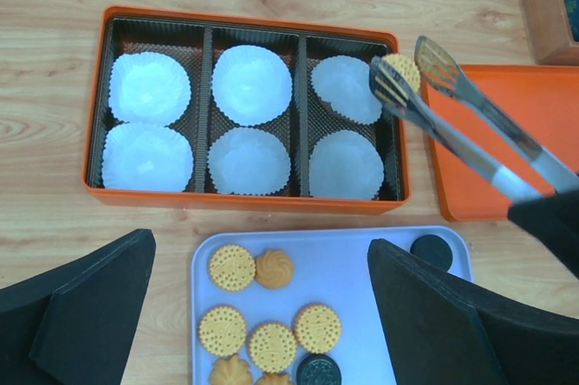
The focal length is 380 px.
**If this image were projected onto a thin screen and watched from in front of the screen, would the orange lid appear to the left or right of the golden cookie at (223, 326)?**
right

**From the viewpoint of someone looking back toward the camera, is the orange lid left of the golden cookie?**
yes

